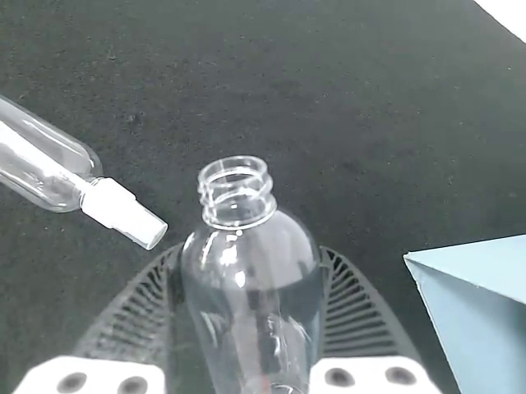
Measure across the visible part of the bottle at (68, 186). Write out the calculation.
Real size ~ 3.8 cm
Edge pixels: (54, 211), (91, 149)
Size in pixels = sqrt((91 - 54)**2 + (211 - 149)**2) = 72 px
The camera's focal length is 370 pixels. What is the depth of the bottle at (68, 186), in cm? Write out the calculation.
Depth = focal length * real size / size in pixels = 370 * 3.8 / 72 = 19.5 cm
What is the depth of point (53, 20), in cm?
27.7
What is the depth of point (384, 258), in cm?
21.6
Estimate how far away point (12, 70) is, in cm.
25.3
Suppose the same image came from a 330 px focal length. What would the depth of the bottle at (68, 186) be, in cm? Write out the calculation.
Depth = focal length * real size / size in pixels = 330 * 3.8 / 72 = 17.4 cm
